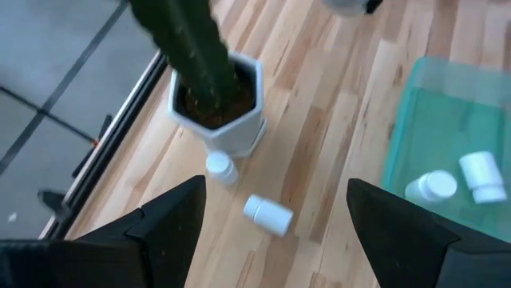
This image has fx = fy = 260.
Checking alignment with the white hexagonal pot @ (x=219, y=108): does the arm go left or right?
Left.
